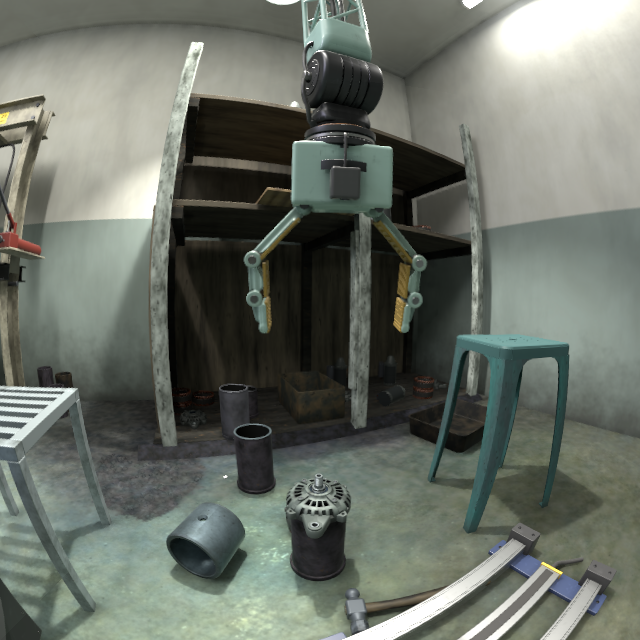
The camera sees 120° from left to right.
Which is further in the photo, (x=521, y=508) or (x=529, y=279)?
(x=529, y=279)

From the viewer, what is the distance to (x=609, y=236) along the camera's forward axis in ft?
3.090

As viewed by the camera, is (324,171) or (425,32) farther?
(425,32)

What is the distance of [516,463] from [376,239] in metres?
1.317

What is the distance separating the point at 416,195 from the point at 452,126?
0.626m

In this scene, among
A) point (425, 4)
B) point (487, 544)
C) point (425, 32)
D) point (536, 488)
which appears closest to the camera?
point (487, 544)

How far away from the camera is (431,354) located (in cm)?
216.8

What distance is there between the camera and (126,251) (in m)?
1.452

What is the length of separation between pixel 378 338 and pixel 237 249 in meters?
1.137

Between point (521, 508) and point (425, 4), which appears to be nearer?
point (521, 508)

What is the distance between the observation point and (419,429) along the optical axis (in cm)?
118.6

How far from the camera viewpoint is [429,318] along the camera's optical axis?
86.11 inches

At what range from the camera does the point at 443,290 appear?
6.715ft

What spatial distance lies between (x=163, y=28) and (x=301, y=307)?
240.1 centimetres

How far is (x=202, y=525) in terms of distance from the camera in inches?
19.06

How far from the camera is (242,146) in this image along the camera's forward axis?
1.447 metres

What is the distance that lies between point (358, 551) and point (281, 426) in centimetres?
72.9

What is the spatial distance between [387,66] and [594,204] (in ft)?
6.906

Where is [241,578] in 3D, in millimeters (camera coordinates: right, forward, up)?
(-165, 466, -545)

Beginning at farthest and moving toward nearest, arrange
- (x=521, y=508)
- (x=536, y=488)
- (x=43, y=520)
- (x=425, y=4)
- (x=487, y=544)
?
1. (x=425, y=4)
2. (x=536, y=488)
3. (x=521, y=508)
4. (x=487, y=544)
5. (x=43, y=520)

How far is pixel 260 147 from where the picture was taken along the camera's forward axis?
1474 millimetres

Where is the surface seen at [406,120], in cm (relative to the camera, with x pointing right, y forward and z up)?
(75.0, 218.4, 173.0)

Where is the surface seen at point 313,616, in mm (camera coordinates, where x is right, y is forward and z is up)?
(-12, 377, -552)
